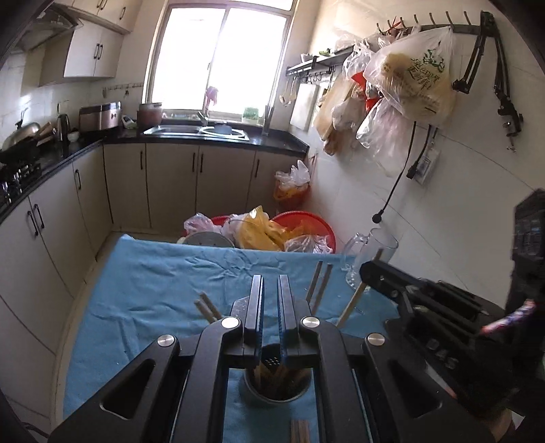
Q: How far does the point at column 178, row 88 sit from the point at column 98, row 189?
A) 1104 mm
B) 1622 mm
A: A) 1104 mm
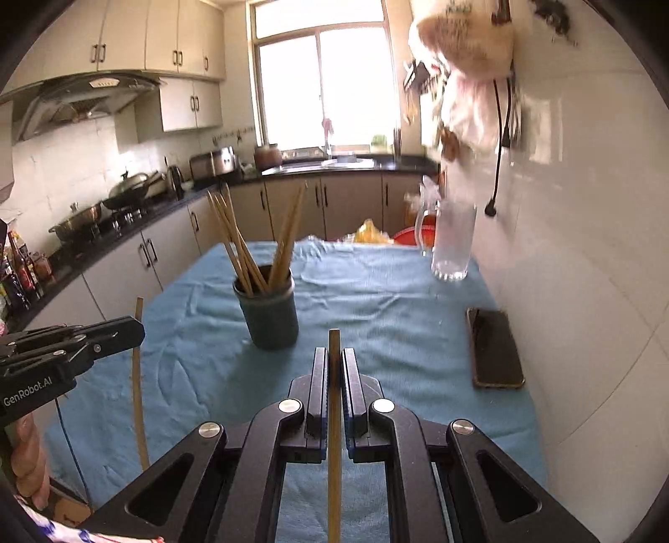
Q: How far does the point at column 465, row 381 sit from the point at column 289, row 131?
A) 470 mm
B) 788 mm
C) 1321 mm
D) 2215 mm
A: D) 2215 mm
